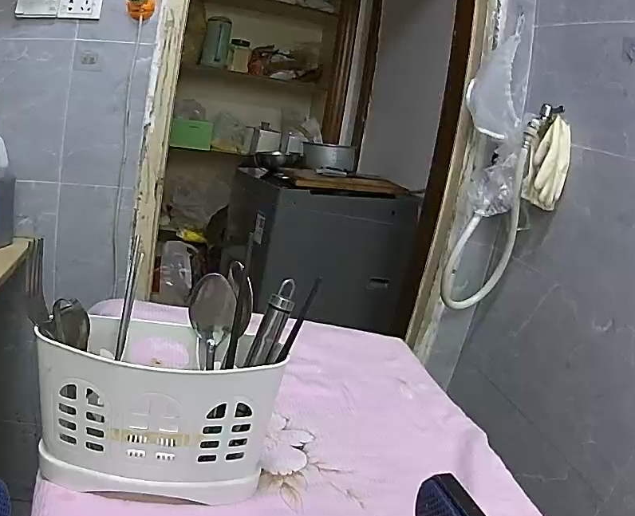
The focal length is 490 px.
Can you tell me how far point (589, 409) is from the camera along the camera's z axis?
0.818m

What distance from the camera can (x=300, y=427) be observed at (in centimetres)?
48.5

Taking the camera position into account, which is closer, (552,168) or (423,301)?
(552,168)

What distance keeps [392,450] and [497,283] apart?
778 millimetres

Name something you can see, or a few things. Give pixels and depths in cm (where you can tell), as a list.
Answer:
- white caddy [159,420]: 31.1 cm
- fork [35,293]

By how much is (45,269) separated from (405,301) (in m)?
0.888

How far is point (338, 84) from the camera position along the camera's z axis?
216.7 centimetres

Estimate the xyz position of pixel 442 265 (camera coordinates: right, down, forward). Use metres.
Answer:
(0.306, 0.013, 1.180)

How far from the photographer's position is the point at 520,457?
37.78 inches

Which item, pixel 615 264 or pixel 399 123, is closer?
pixel 615 264

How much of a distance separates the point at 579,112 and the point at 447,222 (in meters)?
0.429

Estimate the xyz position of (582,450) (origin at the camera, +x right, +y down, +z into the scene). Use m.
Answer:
(0.536, 0.337, 0.807)

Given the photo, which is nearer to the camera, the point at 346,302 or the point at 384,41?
the point at 346,302

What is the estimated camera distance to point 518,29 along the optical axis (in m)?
1.039

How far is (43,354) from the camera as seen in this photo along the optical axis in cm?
29.4

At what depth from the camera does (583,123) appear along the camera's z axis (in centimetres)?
92.1

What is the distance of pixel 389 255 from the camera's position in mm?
1562

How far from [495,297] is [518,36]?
2.099 ft
